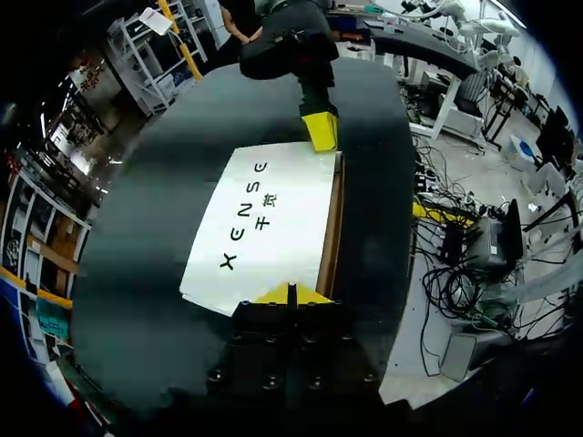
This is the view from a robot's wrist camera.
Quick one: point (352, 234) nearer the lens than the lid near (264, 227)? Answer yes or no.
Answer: No.
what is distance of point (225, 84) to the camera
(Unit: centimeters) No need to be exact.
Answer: 45 centimeters.
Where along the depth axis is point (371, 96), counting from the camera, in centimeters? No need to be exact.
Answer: 32 centimeters.
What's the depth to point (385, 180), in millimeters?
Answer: 231 millimeters.
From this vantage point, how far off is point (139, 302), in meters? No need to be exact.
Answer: 0.20 meters.
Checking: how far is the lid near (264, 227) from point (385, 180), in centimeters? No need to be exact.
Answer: 17 centimeters.
